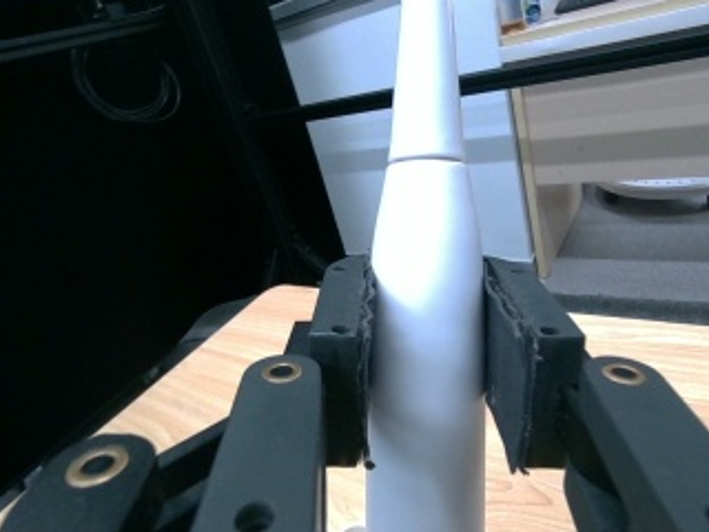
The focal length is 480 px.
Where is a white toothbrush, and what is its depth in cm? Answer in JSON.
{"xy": [426, 333], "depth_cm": 9.2}
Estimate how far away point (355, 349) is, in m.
0.073
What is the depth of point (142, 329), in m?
0.872
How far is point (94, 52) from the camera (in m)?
0.767
